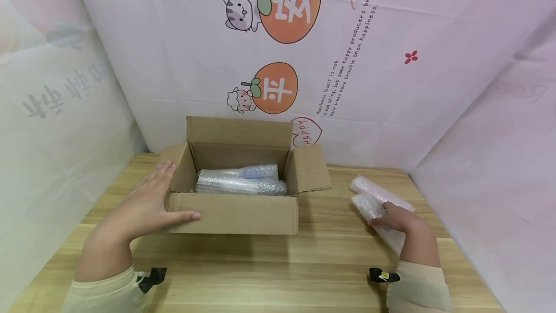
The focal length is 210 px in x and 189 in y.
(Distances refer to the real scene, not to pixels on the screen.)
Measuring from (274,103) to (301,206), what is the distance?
35.3 cm

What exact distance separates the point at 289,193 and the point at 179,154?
11.28 inches

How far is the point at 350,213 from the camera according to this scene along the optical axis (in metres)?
0.621

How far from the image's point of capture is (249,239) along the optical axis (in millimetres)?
525

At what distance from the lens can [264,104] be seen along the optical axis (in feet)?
1.972

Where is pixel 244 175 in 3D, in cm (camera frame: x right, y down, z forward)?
(-7.6, 5.8, 55.6)

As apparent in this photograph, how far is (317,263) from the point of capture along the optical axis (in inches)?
19.52

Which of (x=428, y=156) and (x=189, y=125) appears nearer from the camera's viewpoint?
(x=189, y=125)

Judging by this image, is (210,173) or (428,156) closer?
(210,173)

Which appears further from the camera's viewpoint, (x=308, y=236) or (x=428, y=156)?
(x=428, y=156)

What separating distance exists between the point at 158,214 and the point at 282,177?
35.0cm

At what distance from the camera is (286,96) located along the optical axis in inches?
22.99

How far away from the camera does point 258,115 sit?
62.7cm

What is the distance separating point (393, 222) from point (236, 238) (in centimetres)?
37.9

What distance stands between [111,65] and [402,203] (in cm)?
91.9

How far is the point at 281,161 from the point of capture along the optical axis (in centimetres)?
57.7

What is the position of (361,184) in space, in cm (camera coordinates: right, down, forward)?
(29.2, 10.5, 68.2)

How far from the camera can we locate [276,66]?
52.4cm

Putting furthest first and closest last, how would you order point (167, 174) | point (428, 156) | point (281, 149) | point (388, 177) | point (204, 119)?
point (388, 177) → point (428, 156) → point (281, 149) → point (204, 119) → point (167, 174)

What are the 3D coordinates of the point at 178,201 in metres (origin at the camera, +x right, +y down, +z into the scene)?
(-0.185, 0.099, 0.405)

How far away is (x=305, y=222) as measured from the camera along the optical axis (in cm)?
58.4

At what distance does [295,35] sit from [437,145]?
0.624 meters

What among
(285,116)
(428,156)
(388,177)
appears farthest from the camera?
(388,177)
